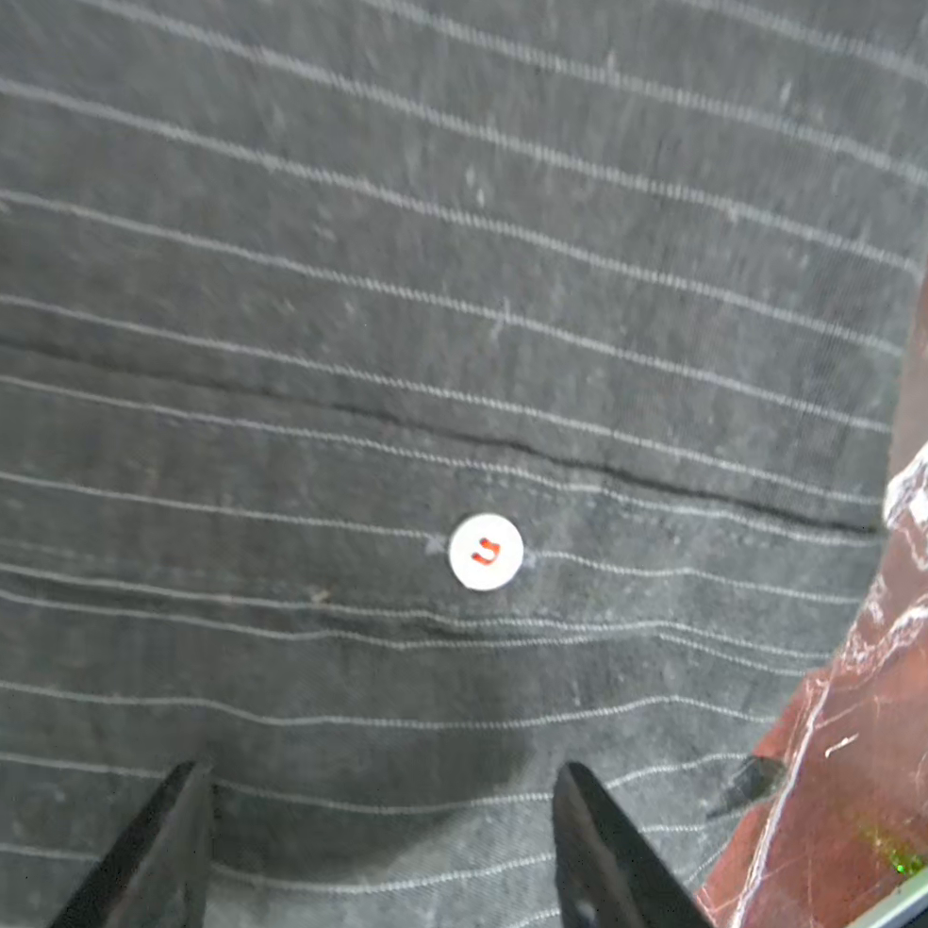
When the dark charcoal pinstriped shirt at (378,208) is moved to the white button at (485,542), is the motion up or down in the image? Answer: Down.
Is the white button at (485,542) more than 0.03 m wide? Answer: No.
